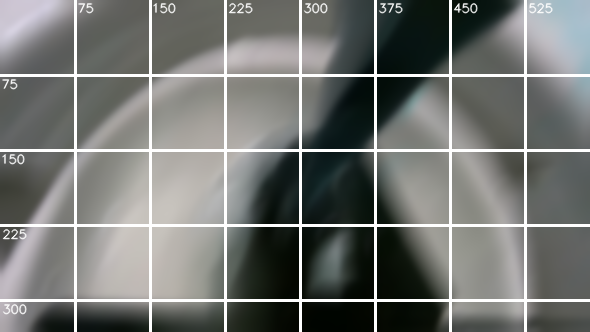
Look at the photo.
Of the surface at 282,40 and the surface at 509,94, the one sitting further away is the surface at 282,40.
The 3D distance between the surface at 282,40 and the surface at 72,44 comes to 113 millimeters.
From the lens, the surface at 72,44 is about 133 millimeters away.
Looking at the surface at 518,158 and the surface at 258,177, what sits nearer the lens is the surface at 518,158.
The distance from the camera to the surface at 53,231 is 167 millimeters.
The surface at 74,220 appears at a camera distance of 176 millimeters.
